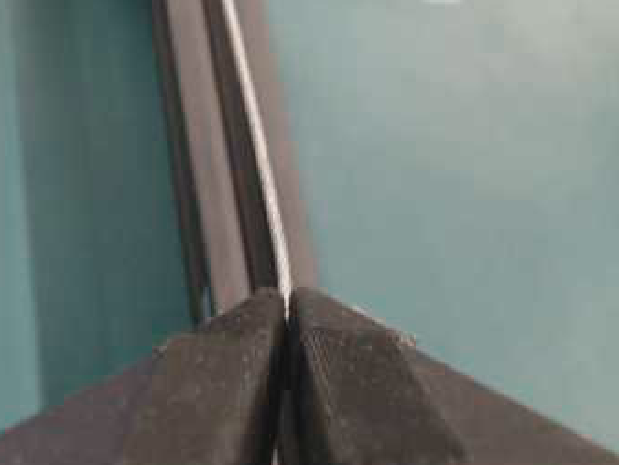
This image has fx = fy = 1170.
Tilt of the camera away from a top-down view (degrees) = 33
